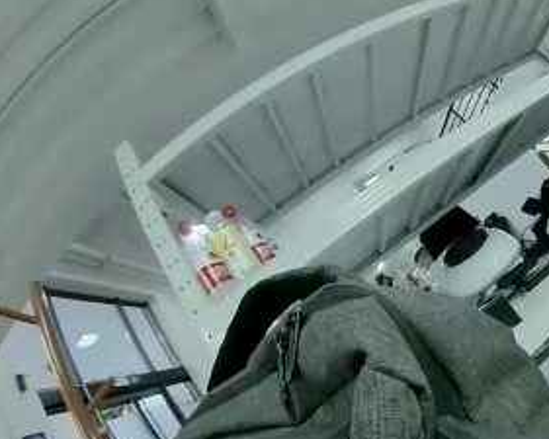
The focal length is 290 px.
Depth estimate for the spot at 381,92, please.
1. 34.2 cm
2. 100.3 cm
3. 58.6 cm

2

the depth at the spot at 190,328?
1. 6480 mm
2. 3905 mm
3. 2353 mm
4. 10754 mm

1

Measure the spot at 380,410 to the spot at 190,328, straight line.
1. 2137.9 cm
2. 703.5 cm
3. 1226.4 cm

2

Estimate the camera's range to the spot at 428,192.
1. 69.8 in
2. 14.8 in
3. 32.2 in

3

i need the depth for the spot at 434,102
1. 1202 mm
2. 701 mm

1

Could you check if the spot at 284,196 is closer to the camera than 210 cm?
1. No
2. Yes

2

